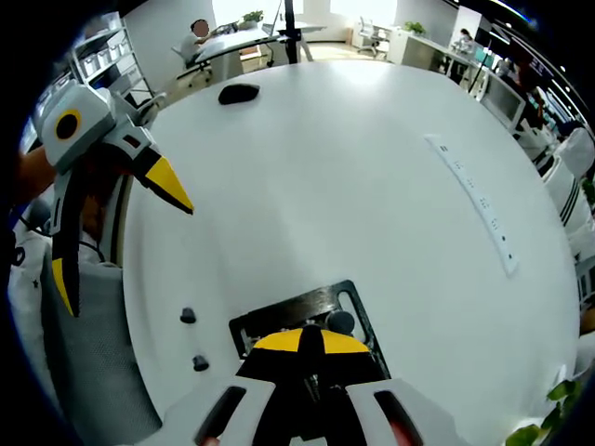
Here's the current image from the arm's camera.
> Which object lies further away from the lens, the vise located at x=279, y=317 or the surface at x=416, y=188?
Looks like the surface at x=416, y=188.
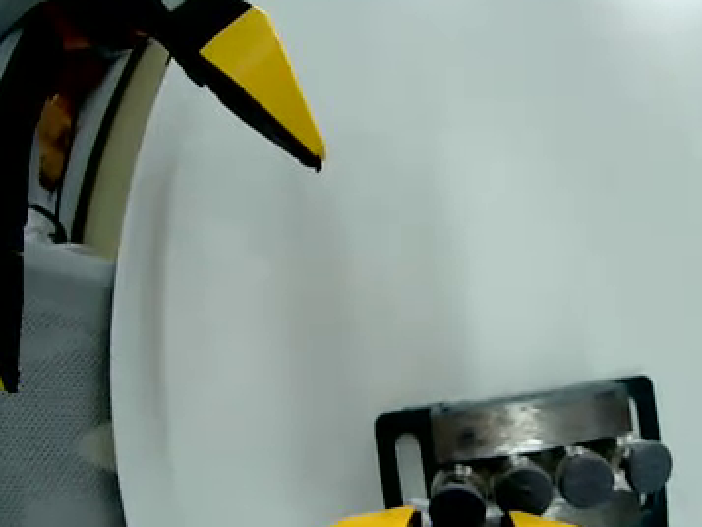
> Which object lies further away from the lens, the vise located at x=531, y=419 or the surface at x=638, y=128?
Looks like the surface at x=638, y=128.
